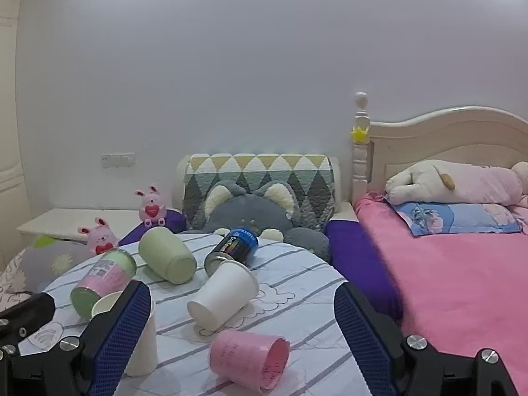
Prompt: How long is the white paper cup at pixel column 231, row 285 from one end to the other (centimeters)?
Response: About 10.0 cm

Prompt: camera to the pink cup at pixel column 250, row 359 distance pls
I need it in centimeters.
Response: About 24.8 cm

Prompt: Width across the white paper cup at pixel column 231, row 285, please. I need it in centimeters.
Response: About 5.8 cm

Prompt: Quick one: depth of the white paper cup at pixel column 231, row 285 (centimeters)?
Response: About 37.0 cm

